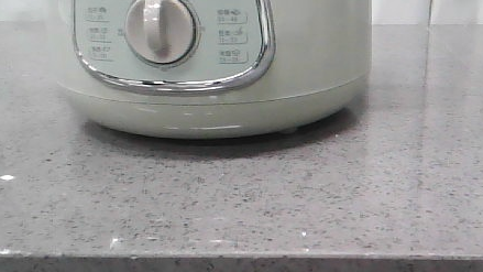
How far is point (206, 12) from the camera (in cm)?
30.7
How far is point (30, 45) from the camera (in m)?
0.855
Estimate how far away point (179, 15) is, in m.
0.303
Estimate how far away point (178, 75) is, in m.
0.315
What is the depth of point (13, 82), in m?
0.867
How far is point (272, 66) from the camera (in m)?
0.335
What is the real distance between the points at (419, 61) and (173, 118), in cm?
59.6
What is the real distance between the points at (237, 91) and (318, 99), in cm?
5.9
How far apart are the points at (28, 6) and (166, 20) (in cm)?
66.0
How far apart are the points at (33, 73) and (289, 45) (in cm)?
69.0
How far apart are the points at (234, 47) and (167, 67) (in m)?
0.041
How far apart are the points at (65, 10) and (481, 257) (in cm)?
28.7
